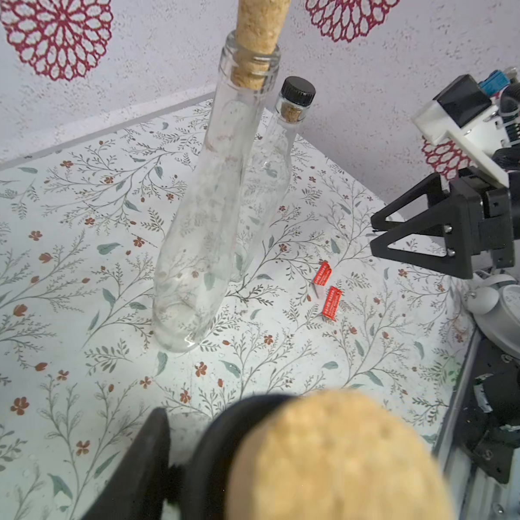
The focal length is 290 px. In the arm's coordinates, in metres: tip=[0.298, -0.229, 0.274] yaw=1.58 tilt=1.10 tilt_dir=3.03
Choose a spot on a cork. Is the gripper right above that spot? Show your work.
Cork: at (326, 454)
Going straight down, the gripper lands at: (227, 420)
Error right in the picture: about 0.009 m
Error up in the picture: about -0.011 m
Picture right, in the arm's axes = (cos(yaw), sin(yaw)) = (cos(1.58), sin(1.58)) = (-0.009, 1.000)
Picture up, in the arm's axes = (-sin(yaw), cos(yaw)) = (-1.000, -0.009)
Move = error right * picture right + error up * picture up = 0.009 * (-0.009, 1.000) + (-0.011) * (-1.000, -0.009) = (0.011, 0.009) m
Goal = tip + move = (0.298, -0.229) + (0.011, 0.009) = (0.309, -0.220) m
Length of the move = sqrt(0.011^2 + 0.009^2) = 0.014 m
Lined up (within 0.02 m)? 0.014 < 0.02, so yes
